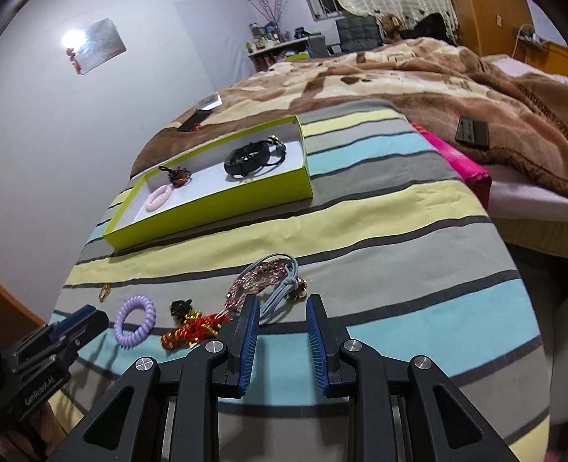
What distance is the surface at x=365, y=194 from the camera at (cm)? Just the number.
18.6
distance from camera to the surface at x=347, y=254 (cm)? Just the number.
15.5
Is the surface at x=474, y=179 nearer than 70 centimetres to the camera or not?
Yes.
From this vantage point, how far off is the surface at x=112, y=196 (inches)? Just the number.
48.9
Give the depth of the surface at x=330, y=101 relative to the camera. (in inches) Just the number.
22.4
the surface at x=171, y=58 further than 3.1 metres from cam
No.
